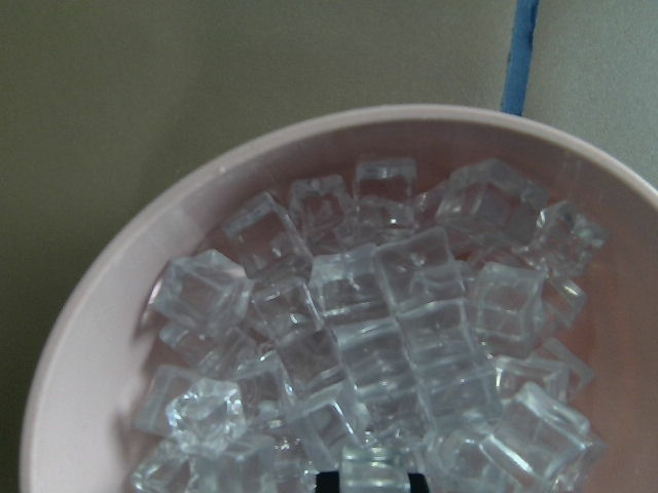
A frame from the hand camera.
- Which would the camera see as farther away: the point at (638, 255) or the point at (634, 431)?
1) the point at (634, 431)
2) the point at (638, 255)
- 1
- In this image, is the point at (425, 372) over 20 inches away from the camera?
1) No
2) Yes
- 1
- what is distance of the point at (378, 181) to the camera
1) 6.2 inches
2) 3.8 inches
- 1
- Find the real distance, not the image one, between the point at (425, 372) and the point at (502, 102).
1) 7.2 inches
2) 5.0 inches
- 2
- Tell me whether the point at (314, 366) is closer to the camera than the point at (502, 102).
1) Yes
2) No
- 1
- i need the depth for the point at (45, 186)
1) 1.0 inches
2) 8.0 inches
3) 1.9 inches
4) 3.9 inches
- 2
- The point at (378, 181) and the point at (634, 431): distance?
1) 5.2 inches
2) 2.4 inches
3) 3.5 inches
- 1
